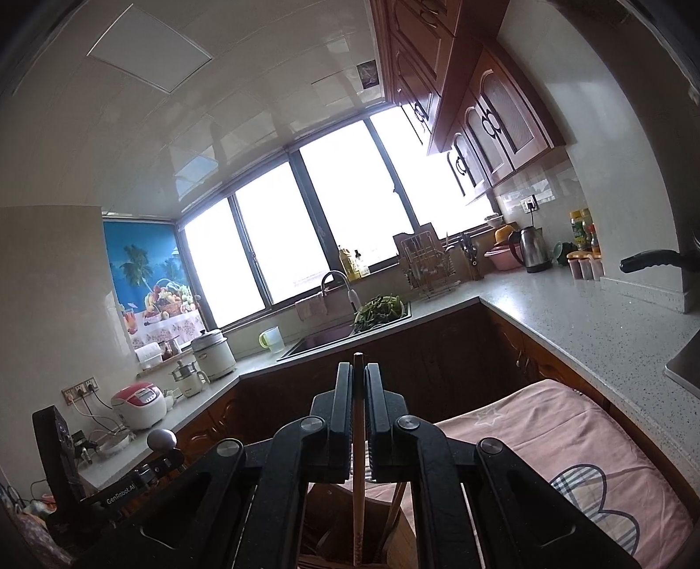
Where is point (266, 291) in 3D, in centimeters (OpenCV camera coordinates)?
(-69.8, 5.1, 220.5)

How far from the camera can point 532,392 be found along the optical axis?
433 millimetres

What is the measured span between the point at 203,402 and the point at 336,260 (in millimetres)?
1358

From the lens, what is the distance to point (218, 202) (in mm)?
2175

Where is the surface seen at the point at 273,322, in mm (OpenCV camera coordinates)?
(-589, 285, 2002)

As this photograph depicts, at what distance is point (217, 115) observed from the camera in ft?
4.029

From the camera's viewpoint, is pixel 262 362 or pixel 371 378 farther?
pixel 262 362

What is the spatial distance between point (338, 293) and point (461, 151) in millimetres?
1210

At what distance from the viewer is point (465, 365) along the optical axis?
3.959 feet

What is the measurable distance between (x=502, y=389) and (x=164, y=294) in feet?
8.152

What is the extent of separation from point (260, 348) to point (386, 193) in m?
1.555

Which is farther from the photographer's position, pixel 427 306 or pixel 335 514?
pixel 427 306

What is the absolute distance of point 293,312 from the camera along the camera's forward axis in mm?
1948

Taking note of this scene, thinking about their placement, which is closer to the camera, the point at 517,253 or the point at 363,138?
the point at 517,253

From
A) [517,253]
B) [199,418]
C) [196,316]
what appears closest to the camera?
[199,418]

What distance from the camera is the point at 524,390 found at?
453 millimetres

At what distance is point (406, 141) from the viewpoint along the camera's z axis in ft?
6.171

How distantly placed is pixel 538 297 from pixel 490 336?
1.345 feet

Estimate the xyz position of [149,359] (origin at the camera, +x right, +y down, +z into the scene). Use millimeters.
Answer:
(-1351, 476, 1398)

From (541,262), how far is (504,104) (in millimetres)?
771

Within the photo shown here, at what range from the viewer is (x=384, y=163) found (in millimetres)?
1921

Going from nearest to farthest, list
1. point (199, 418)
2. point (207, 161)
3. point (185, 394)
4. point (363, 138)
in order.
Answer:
point (199, 418)
point (185, 394)
point (207, 161)
point (363, 138)

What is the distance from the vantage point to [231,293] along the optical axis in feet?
7.481
